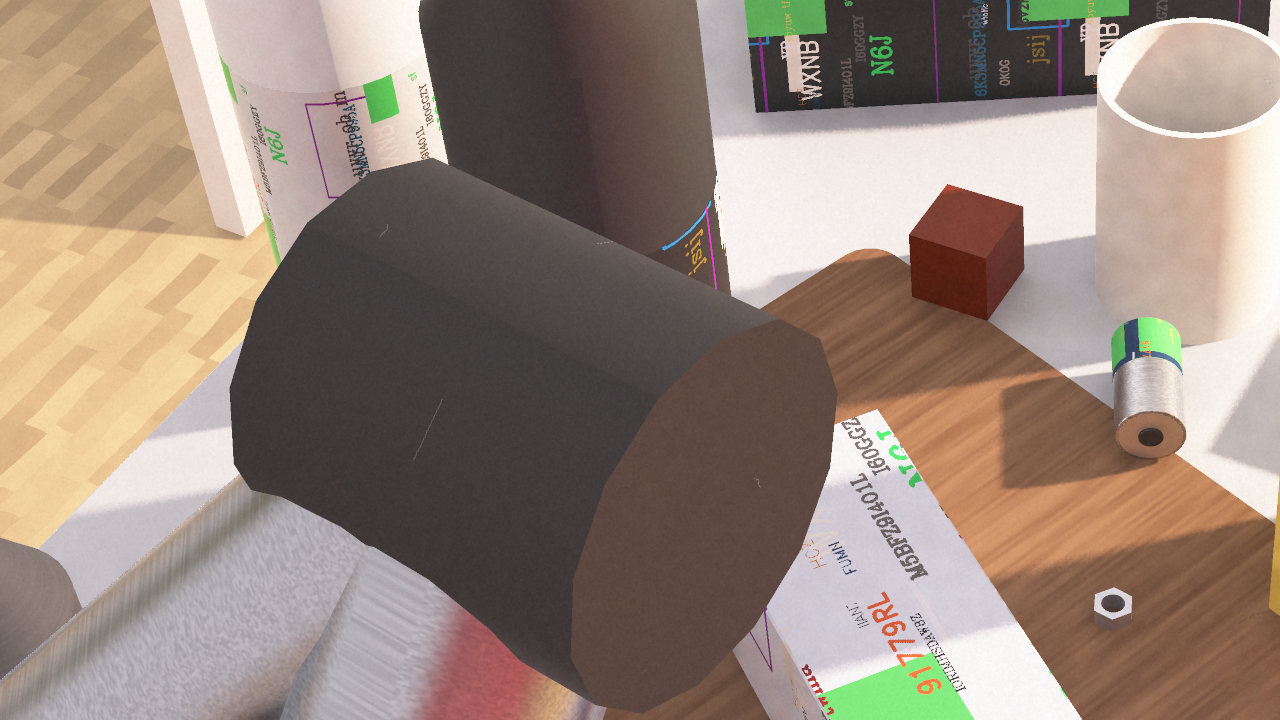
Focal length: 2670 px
(1) does the block at (x=967, y=251) exceed 240 centimetres in distance from the camera
[a] No
[b] Yes
Solution: [a] No
(2) Distance from camera: which is greater, pixel (x=501, y=3) or the nut at (x=1116, y=601)?
[a] pixel (x=501, y=3)
[b] the nut at (x=1116, y=601)
Solution: [b] the nut at (x=1116, y=601)
(3) Which is the closer of the two, pixel (x=50, y=321) or the battery at (x=1148, y=388)?
[a] the battery at (x=1148, y=388)
[b] pixel (x=50, y=321)
Solution: [a] the battery at (x=1148, y=388)
(4) Less than 150 centimetres from the camera: is that where pixel (x=318, y=252) is?
[a] No
[b] Yes
Solution: [b] Yes
(5) If you measured straight from the battery at (x=1148, y=388) to the block at (x=967, y=251) with a ruler, what would you get?
[a] 9.6 centimetres
[b] 6.1 centimetres
Solution: [a] 9.6 centimetres
(6) Which of the two, pixel (x=1135, y=645) or pixel (x=85, y=210), is further from the camera?
[a] pixel (x=1135, y=645)
[b] pixel (x=85, y=210)
Solution: [b] pixel (x=85, y=210)
(7) Roughly how far is pixel (x=50, y=321) from the nut at (x=1116, y=601) in the actual scene?
[a] 132.8 centimetres
[b] 85.1 centimetres
[c] 35.0 centimetres
[d] 54.6 centimetres
Solution: [a] 132.8 centimetres
